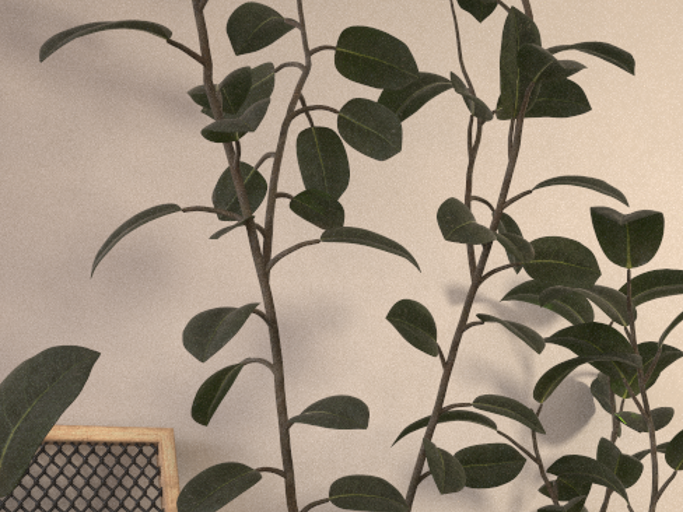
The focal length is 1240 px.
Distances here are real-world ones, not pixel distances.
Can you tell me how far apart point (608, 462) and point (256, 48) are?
111cm

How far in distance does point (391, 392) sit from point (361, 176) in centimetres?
48

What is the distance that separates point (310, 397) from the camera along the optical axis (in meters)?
2.56

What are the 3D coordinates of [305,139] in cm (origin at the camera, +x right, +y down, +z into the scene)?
(-6, -20, 216)

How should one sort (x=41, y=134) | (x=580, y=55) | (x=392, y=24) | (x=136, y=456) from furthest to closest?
(x=580, y=55) → (x=392, y=24) → (x=41, y=134) → (x=136, y=456)

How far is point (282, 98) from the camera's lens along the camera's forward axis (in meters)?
2.71

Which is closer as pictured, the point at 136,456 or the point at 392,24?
the point at 136,456

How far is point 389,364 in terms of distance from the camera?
8.78 ft

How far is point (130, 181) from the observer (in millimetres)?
2493

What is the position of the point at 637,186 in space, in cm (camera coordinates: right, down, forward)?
(76, -18, 316)

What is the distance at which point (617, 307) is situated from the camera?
2349mm

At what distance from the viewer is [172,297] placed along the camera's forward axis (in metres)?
2.48

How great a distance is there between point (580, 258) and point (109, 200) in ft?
2.99

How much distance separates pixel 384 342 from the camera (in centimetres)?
268

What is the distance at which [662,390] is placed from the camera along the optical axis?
3.05m

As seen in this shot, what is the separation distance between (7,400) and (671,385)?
189cm

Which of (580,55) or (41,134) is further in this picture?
(580,55)

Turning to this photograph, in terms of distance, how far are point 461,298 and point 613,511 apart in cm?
64

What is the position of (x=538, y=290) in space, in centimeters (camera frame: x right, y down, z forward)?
(44, 7, 276)

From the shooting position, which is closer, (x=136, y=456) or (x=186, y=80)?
(x=136, y=456)

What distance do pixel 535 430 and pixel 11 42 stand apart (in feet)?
3.97

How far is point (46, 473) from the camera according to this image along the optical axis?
220 centimetres

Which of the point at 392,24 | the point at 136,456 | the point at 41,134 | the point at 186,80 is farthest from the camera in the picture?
the point at 392,24
